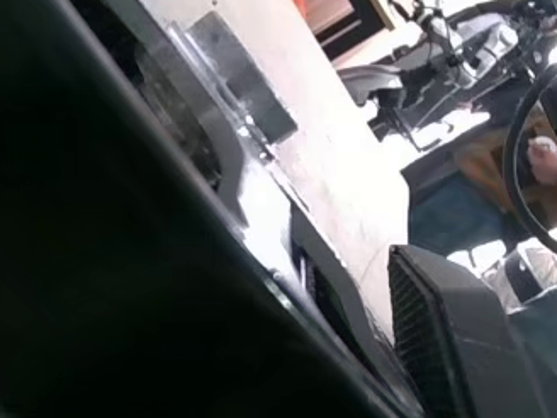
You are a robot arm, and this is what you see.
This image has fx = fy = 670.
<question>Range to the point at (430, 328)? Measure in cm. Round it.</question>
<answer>7 cm from the camera.</answer>
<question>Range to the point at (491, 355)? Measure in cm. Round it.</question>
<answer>6 cm from the camera.</answer>
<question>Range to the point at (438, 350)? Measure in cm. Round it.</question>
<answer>7 cm from the camera.</answer>
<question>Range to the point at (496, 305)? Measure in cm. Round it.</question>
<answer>7 cm from the camera.</answer>
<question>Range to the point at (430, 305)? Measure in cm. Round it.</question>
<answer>7 cm from the camera.</answer>
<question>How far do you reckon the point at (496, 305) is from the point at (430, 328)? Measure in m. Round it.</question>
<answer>About 0.01 m.</answer>
